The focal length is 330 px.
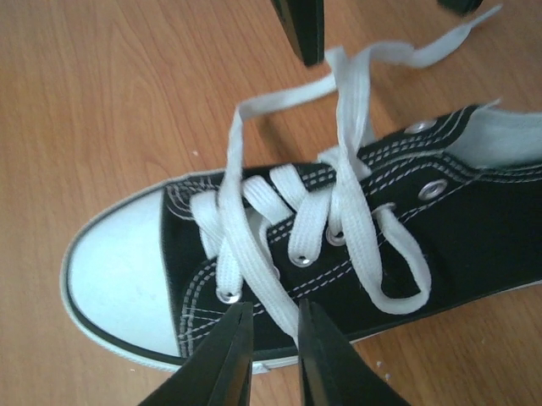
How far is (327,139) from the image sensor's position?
0.594ft

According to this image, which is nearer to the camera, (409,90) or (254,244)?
(254,244)

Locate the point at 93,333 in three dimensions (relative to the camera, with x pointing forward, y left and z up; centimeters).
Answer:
(13.6, 7.3, -5.4)

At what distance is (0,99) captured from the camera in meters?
0.225

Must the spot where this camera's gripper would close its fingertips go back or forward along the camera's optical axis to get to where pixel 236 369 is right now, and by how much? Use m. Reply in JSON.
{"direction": "back", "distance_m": 0.033}

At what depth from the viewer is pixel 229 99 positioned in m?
0.197

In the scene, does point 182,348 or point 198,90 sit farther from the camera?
point 198,90

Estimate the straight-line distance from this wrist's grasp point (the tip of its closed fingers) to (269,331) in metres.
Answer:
0.039

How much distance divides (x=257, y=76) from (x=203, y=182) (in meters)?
0.087

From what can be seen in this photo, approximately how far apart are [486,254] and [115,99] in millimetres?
217

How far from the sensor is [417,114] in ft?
0.581

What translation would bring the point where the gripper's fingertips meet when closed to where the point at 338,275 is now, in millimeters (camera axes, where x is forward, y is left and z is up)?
(22, -23, 8)

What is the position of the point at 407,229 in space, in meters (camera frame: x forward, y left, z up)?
(0.119, -0.049, -0.010)

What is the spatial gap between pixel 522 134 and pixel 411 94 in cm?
7.3

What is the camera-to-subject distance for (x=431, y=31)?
0.618ft

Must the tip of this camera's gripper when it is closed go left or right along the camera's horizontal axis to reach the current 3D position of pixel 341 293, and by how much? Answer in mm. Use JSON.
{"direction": "right", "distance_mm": 25}

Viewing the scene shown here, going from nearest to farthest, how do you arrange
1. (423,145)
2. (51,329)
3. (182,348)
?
1. (423,145)
2. (182,348)
3. (51,329)

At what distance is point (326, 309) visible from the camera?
4.90 inches

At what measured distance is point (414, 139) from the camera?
0.101m

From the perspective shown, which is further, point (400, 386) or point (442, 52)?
point (442, 52)

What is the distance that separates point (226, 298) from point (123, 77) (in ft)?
0.545

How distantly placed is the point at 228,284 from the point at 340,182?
5.7cm

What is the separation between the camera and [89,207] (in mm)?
193

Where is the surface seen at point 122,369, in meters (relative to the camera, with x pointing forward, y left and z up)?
(0.166, 0.075, -0.085)

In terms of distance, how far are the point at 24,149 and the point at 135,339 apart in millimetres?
158

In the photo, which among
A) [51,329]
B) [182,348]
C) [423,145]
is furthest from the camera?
[51,329]

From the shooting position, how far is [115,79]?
21.4cm
